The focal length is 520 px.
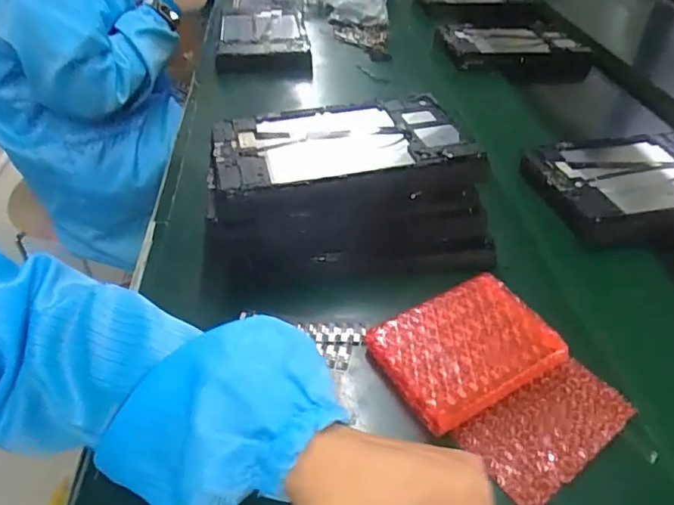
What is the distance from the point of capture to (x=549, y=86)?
89.0 cm

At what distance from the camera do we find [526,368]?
14.28 inches

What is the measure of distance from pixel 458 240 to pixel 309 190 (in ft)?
0.486

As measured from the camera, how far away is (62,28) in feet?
2.254

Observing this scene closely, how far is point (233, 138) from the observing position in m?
0.492

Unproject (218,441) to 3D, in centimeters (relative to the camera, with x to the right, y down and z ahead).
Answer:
(-5.1, 8.1, 22.3)

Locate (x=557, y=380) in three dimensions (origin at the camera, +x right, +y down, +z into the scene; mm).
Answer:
(164, 95, 379)

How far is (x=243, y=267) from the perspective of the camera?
464 mm

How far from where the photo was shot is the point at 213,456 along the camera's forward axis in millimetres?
222

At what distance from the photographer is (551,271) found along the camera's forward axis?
1.942 feet

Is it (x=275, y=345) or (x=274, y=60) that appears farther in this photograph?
(x=274, y=60)

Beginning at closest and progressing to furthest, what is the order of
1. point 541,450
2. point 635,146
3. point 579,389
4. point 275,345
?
point 275,345, point 541,450, point 579,389, point 635,146

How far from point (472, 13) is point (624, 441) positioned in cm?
94.8

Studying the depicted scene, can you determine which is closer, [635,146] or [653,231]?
[653,231]

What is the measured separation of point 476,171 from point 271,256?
19.6cm

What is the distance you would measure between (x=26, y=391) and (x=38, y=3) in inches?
23.30

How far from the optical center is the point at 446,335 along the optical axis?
0.388 metres

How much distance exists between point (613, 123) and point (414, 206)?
638 millimetres

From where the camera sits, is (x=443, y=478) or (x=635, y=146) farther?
(x=635, y=146)

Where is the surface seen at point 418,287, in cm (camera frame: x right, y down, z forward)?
(7.5, 3.2, 47.4)

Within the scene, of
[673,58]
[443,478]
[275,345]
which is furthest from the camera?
[673,58]

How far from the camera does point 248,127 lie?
0.511 metres

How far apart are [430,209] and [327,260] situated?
10.2cm
